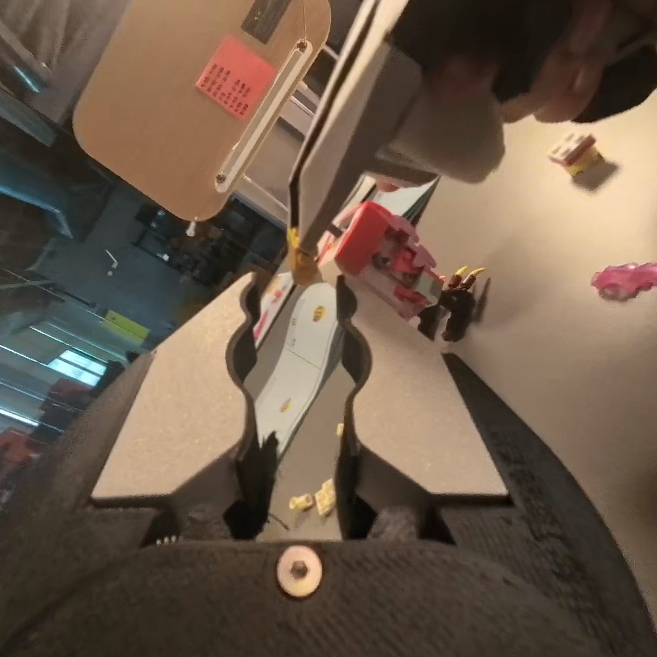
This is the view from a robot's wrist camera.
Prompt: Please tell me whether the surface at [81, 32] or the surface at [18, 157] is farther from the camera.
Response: the surface at [18, 157]

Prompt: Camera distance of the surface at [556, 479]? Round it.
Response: 7 cm

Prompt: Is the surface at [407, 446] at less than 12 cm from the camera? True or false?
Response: true

